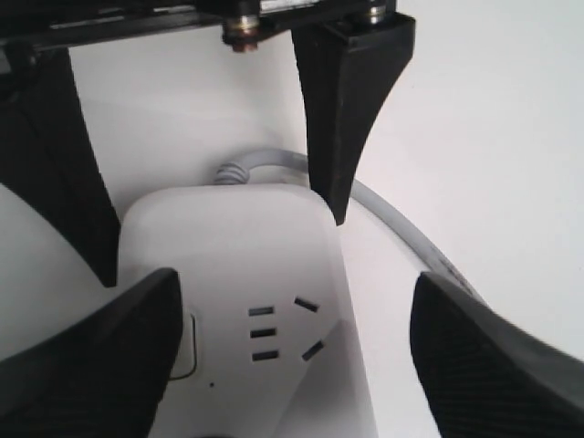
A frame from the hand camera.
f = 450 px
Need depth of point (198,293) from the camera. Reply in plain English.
13.1 centimetres from the camera.
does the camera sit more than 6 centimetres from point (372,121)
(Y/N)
Y.
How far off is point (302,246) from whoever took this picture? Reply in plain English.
Roughly 14.3 centimetres.
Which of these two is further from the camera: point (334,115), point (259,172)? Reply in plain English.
Probably point (259,172).
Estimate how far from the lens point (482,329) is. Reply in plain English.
It's about 8.6 centimetres away.
